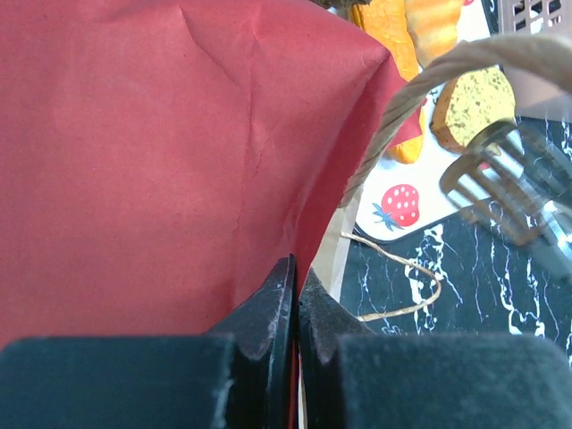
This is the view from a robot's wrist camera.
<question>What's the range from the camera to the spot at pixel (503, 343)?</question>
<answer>Looks like 3.3 cm.</answer>
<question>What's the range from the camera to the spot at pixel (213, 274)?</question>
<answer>Looks like 17.9 cm.</answer>
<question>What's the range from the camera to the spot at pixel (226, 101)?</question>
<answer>Looks like 18.8 cm.</answer>
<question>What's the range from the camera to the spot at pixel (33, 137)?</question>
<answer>Looks like 18.4 cm.</answer>
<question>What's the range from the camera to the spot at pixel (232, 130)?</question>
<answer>Looks like 18.7 cm.</answer>
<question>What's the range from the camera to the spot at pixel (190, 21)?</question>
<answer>Looks like 19.1 cm.</answer>
